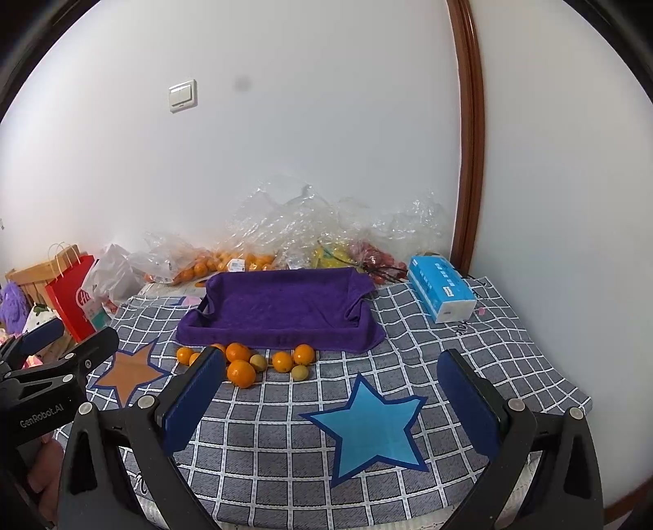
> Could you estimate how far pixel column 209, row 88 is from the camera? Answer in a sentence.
In camera coordinates, pixel column 209, row 88 has a depth of 47.2 cm.
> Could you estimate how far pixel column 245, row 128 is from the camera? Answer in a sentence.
In camera coordinates, pixel column 245, row 128 has a depth of 54.3 cm.
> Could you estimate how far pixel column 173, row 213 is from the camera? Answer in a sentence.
In camera coordinates, pixel column 173, row 213 has a depth of 63.7 cm.
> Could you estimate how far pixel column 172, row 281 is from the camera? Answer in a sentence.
In camera coordinates, pixel column 172, row 281 has a depth of 57.6 cm.
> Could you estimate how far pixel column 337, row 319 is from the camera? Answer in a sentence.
In camera coordinates, pixel column 337, row 319 has a depth of 46.6 cm.
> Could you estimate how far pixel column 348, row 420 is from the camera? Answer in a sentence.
In camera coordinates, pixel column 348, row 420 has a depth of 28.7 cm.
